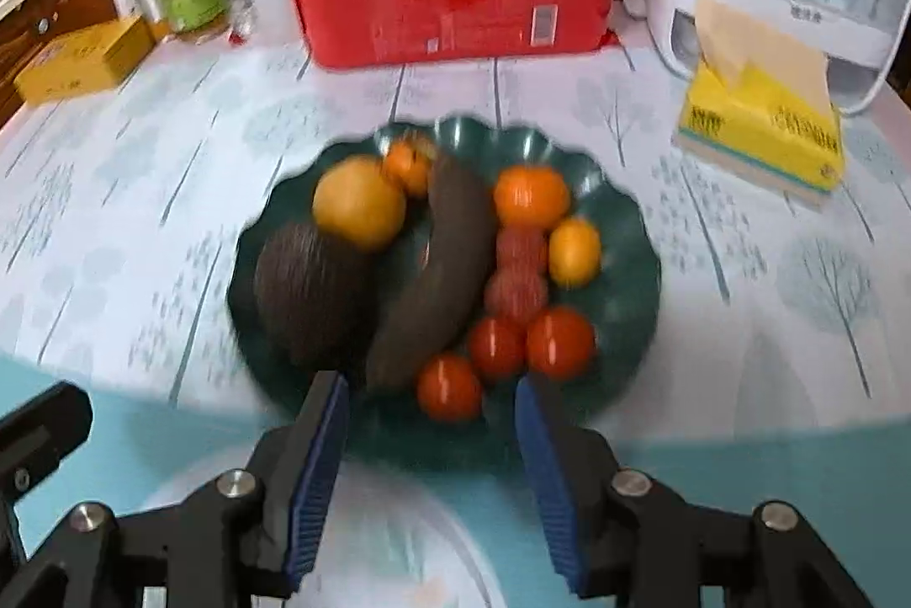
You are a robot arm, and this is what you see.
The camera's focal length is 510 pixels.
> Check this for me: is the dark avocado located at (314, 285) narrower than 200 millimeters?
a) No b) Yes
b
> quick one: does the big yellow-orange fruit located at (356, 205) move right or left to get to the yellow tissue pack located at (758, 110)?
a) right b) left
a
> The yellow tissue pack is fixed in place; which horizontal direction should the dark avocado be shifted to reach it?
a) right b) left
a
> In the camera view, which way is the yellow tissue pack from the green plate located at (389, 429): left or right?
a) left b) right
b
